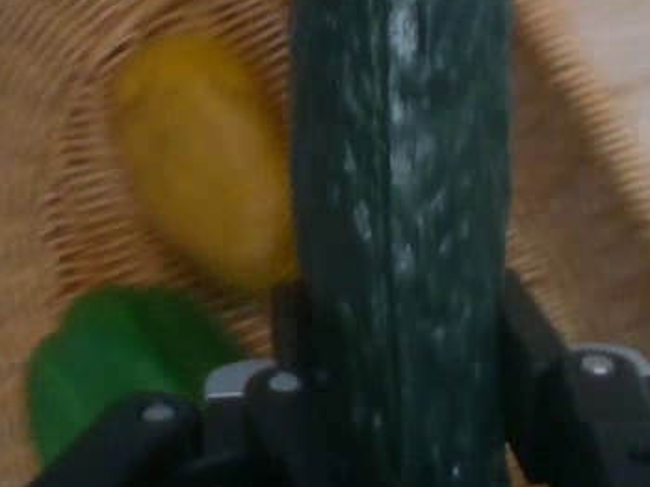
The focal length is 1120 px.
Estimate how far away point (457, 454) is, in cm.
15.9
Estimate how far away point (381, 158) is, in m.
0.158
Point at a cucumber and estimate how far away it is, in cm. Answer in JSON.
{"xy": [407, 78], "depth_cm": 15.7}
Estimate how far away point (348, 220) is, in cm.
16.1
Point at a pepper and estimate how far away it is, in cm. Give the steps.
Location: (119, 359)
Endpoints: (28, 397), (209, 315)
Apparent size = sqrt((209 - 28)^2 + (397 - 315)^2) = 199 px
True size ≈ 6.5 cm
Depth = focal length * true size / apparent size = 1120 * 6.5 / 199 = 36.6 cm
